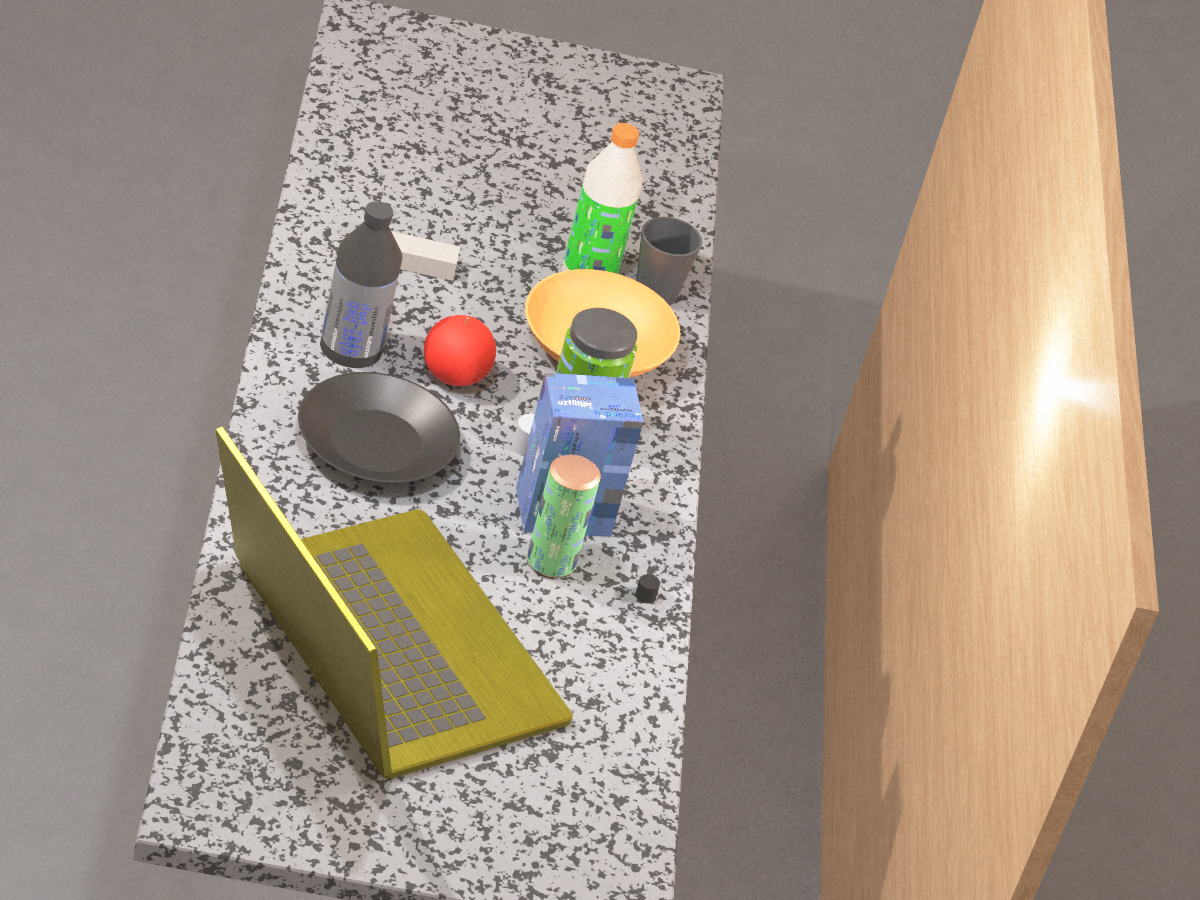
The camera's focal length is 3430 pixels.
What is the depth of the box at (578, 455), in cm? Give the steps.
Physical size ~ 11.2 cm
Edges: (527, 442), (629, 468)
Size in the image = sqrt((629 - 527)**2 + (468 - 442)**2) = 105 px
Distance = focal length * physical size / size in the image = 3430 * 11.2 / 105 = 365.9 cm
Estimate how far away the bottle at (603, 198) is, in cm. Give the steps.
Physical size ~ 6.5 cm
Edges: (580, 193), (635, 207)
Size in the image = sqrt((635 - 580)**2 + (207 - 193)**2) = 57 px
Distance = focal length * physical size / size in the image = 3430 * 6.5 / 57 = 391.1 cm
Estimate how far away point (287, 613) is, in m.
3.415
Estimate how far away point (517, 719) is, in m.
3.420
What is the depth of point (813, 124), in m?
5.400
